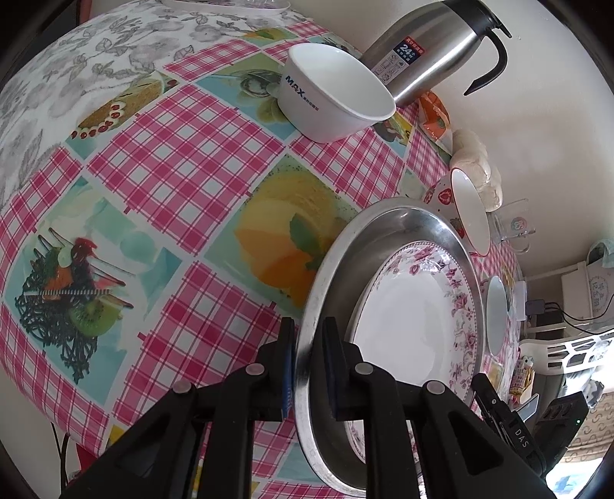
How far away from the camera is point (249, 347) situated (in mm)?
146

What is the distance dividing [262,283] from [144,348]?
9.2cm

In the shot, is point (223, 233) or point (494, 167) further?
point (494, 167)

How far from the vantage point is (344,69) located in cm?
19.1

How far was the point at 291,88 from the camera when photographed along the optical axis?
16.2 centimetres

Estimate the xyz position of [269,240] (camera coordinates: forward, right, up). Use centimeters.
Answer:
(16.8, -2.6, 1.7)

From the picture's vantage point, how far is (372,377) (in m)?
0.072

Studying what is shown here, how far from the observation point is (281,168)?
0.184 metres

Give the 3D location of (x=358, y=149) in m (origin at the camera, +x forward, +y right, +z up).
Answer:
(0.237, 0.059, 0.127)

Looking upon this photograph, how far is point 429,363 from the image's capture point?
18.5cm

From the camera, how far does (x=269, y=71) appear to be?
0.202 m

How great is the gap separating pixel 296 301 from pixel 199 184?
11.1 centimetres

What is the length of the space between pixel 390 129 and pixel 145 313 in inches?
13.82

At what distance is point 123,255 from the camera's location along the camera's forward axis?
0.385 feet

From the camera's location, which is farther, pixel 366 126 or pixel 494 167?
pixel 494 167

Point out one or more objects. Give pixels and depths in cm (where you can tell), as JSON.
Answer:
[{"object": "round steel tray", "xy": [346, 260]}, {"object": "large pale-blue bowl", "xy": [496, 315], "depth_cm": 27.0}, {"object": "strawberry bowl", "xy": [468, 211], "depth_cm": 26.8}, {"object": "white MAX bowl", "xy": [333, 92]}, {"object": "steel thermos jug", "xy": [430, 50]}]

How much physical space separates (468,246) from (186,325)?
10.52 inches
